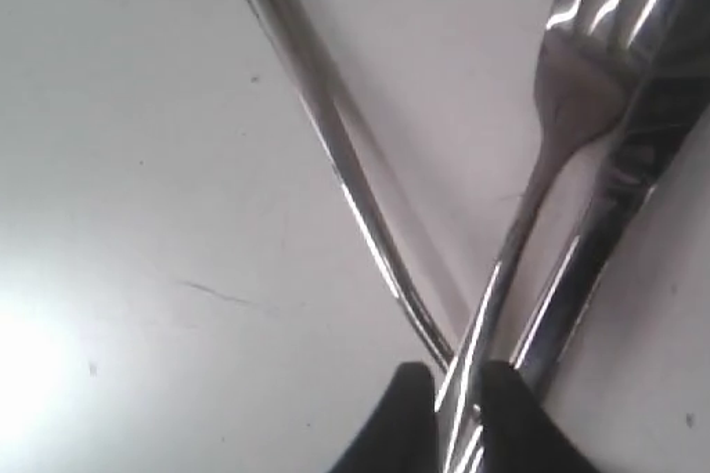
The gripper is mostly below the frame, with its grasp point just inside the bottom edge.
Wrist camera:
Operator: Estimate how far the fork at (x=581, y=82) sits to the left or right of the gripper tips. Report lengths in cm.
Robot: right 2.9 cm
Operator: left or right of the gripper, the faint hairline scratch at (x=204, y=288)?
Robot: left
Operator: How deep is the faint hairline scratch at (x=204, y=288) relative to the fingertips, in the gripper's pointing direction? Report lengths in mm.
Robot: 112 mm
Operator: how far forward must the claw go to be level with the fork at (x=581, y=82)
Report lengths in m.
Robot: 0.053 m
